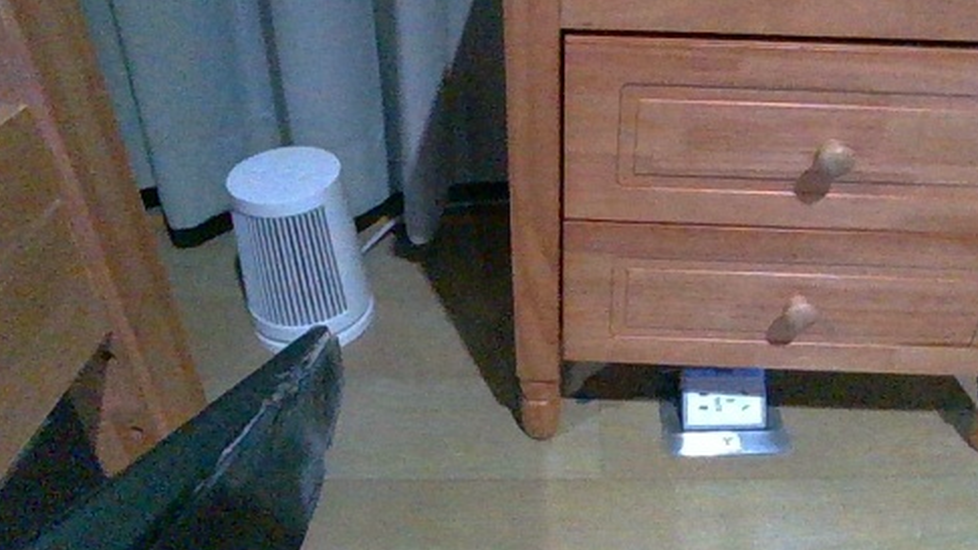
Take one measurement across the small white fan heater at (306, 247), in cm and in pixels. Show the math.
Physical span: about 11.4 cm
Endpoints: (241, 262), (355, 236)
Apparent span = sqrt((355 - 241)^2 + (262 - 236)^2) = 117 px
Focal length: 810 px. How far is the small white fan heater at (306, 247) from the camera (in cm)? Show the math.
Distance = focal length * physical span / apparent span = 810 * 11.4 / 117 = 78.9 cm
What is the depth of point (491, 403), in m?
0.78
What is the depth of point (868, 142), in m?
0.56
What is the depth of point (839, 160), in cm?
56.4
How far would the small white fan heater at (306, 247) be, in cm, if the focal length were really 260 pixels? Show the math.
Distance = focal length * physical span / apparent span = 260 * 11.4 / 117 = 25.3 cm
